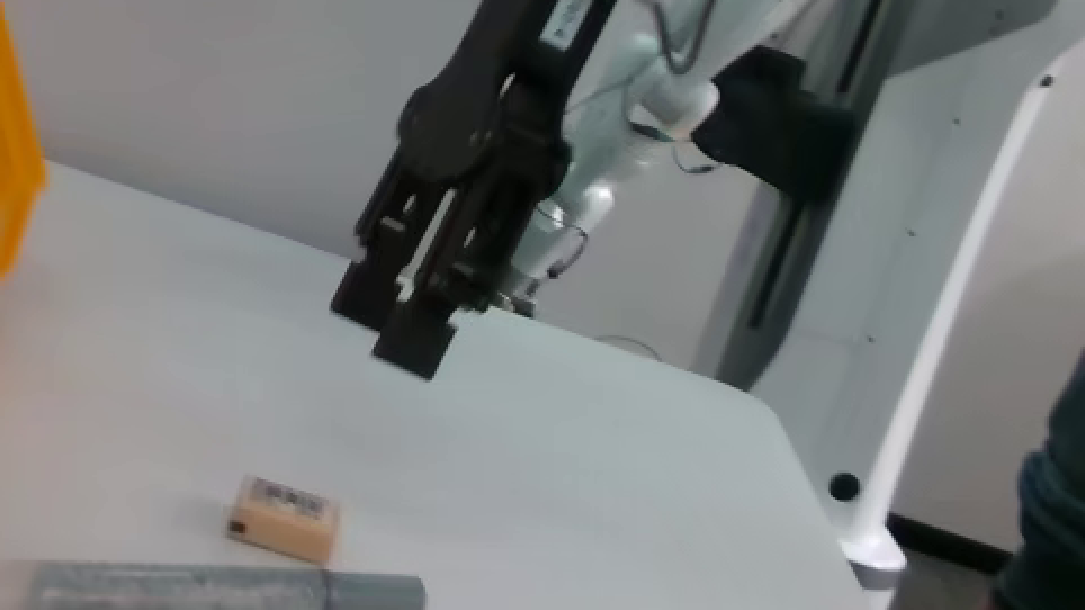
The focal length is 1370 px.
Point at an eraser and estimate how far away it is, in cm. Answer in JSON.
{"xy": [287, 516], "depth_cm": 41.0}
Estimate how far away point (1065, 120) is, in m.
2.595
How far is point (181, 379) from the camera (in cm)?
52.1
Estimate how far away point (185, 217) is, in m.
0.744
